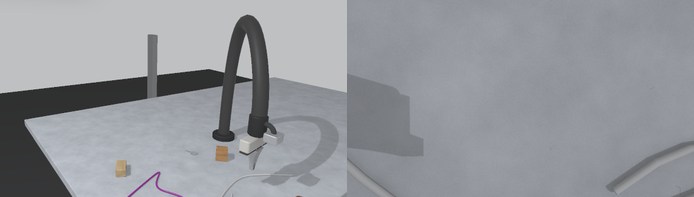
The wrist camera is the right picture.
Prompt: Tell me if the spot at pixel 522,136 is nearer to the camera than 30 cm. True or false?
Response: true

